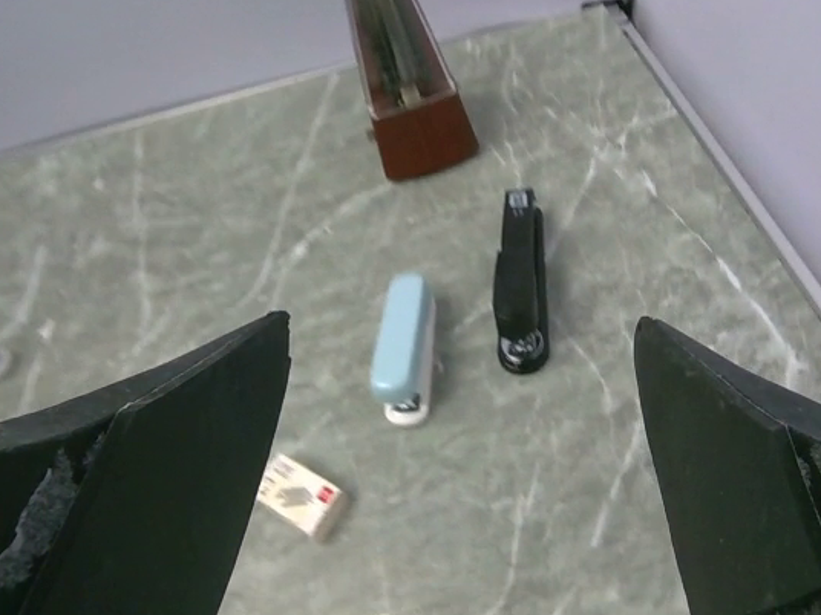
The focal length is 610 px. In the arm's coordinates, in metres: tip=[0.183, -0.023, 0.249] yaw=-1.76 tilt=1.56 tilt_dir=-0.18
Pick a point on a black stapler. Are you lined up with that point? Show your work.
Black stapler: at (521, 277)
Where the gripper would land if lowered vertically: (556, 562)
Gap right in the image: about -0.007 m
Gap up in the image: about 0.166 m
Image right, in the arm's axes = (cos(yaw), sin(yaw)) = (cos(-1.76), sin(-1.76)) = (-0.188, -0.982)
Image up, in the arm's axes = (-sin(yaw), cos(yaw)) = (0.982, -0.188)
Move = gap right * image right + gap up * image up = -0.007 * (-0.188, -0.982) + 0.166 * (0.982, -0.188) = (0.164, -0.024) m
New position = tip + move = (0.183, -0.023) + (0.164, -0.024) = (0.347, -0.047) m
Distance to move = sqrt(0.164^2 + (-0.024)^2) = 0.166 m
Lined up (within 0.02 m)? 0.166 >= 0.02, so no
